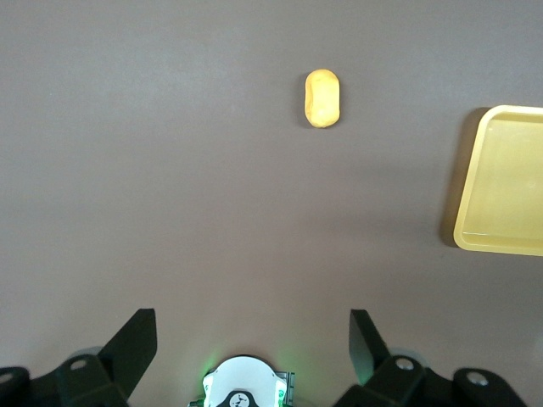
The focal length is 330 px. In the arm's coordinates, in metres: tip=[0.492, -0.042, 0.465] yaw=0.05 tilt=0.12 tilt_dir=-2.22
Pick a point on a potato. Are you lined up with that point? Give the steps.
Potato: pixel (322, 99)
Going straight down, the gripper lands at: (287, 197)
Error right in the image: about 0.060 m
Error up in the image: about 0.164 m
Image right, in the arm's axes = (cos(yaw), sin(yaw)) = (cos(0.05), sin(0.05)) = (0.999, 0.050)
Image up, in the arm's axes = (-sin(yaw), cos(yaw)) = (-0.050, 0.999)
Move = error right * image right + error up * image up = 0.060 * (0.999, 0.050) + 0.164 * (-0.050, 0.999) = (0.052, 0.167) m
New position = tip + move = (0.492, -0.042) + (0.052, 0.167) = (0.544, 0.125) m
Length of the move = sqrt(0.052^2 + 0.167^2) = 0.175 m
Lined up (within 0.02 m)? 0.175 >= 0.02, so no
